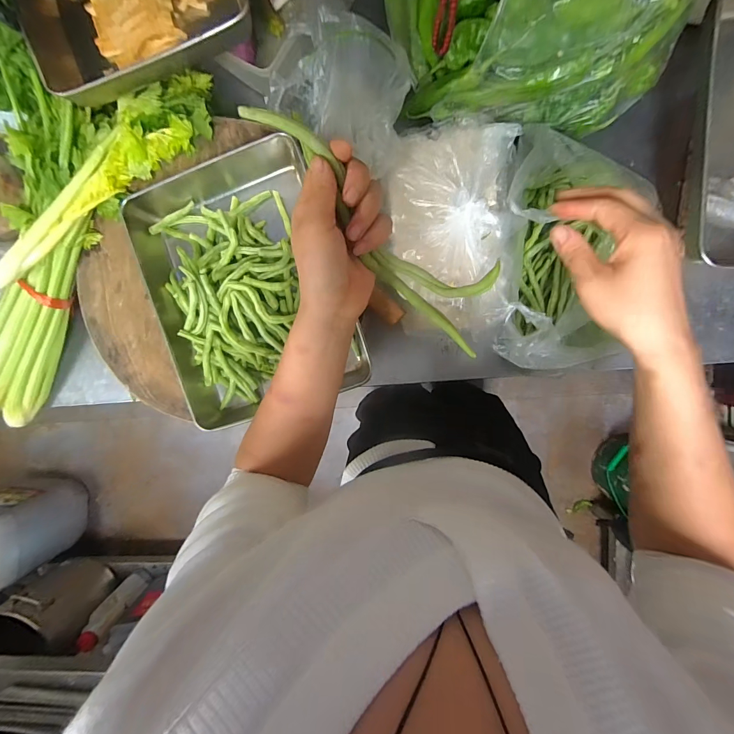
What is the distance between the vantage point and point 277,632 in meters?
0.195

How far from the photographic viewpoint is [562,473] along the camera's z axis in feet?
4.320

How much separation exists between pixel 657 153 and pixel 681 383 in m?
0.518

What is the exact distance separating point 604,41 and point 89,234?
73.3cm

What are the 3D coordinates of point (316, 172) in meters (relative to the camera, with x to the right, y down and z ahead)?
(-0.039, -0.150, 0.281)

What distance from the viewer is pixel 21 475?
1.426 meters

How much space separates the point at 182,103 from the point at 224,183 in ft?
0.430

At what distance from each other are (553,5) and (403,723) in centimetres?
60.4

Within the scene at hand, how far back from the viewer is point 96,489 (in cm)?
144.6

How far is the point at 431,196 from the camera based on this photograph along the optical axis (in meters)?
0.510

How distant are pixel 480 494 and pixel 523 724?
0.547 ft

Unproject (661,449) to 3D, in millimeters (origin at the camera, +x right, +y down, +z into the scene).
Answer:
(248, 69, 306)

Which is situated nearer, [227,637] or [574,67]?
[227,637]

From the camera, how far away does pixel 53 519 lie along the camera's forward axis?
130.0 centimetres

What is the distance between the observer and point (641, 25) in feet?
1.331

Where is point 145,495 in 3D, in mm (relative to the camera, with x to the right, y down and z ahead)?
(-850, 493, 1395)

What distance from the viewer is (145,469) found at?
139.1 cm

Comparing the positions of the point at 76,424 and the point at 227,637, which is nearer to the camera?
the point at 227,637

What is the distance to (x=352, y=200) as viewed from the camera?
0.943 feet

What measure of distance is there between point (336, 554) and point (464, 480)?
162 mm

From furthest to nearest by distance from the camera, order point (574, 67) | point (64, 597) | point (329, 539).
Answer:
point (64, 597)
point (574, 67)
point (329, 539)

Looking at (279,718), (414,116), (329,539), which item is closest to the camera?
(279,718)

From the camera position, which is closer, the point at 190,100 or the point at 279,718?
the point at 279,718
